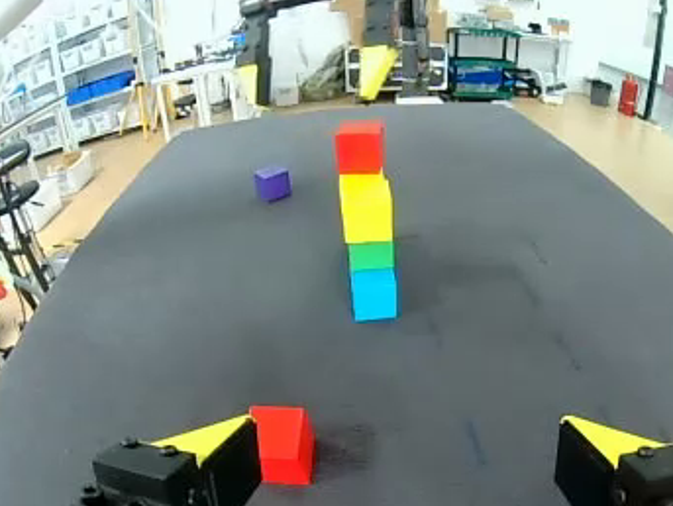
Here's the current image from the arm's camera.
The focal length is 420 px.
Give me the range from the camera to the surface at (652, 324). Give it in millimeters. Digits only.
245

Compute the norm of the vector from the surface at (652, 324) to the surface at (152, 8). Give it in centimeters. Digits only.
475.2

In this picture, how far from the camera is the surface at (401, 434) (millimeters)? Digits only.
210

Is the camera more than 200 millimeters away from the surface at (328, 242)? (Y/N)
Y

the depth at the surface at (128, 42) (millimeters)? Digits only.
3585

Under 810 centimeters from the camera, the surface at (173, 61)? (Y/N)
Y

